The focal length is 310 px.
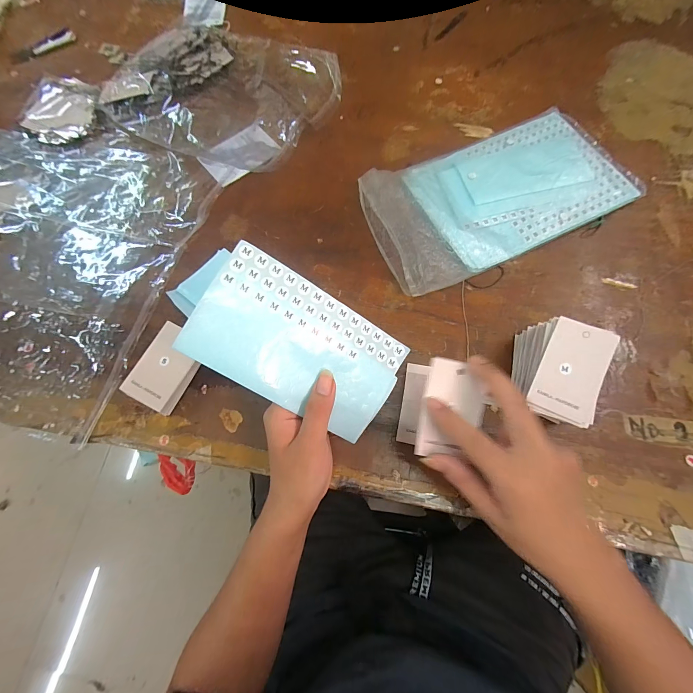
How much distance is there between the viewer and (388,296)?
0.351 meters

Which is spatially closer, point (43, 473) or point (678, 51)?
point (678, 51)

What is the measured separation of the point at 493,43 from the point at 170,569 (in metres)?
1.347

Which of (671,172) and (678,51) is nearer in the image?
(671,172)

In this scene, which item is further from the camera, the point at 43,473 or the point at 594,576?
the point at 43,473

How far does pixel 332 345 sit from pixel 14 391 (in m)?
0.345

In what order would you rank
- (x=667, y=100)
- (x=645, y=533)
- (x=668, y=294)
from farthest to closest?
(x=667, y=100) > (x=668, y=294) > (x=645, y=533)

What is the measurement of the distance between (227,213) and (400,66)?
350mm

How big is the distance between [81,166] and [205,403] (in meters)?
0.389

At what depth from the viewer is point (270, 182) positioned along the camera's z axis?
1.332 ft

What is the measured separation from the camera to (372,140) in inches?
16.60

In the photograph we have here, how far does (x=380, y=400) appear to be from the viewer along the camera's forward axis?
0.862 ft

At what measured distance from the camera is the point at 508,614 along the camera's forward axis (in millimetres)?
378

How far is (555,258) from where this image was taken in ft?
1.181

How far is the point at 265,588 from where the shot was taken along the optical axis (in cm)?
26.2

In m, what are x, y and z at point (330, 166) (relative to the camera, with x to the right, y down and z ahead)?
(-0.021, -0.240, 0.409)

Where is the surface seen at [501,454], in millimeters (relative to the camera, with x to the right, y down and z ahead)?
(110, 77, 218)

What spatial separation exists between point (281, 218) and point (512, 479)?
0.368 m

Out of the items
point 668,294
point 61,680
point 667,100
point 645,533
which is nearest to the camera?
point 645,533

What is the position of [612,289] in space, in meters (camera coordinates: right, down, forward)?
(0.292, -0.063, 0.337)

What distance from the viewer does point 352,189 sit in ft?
1.301

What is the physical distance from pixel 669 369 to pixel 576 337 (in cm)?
15.3

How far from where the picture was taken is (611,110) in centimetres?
42.1
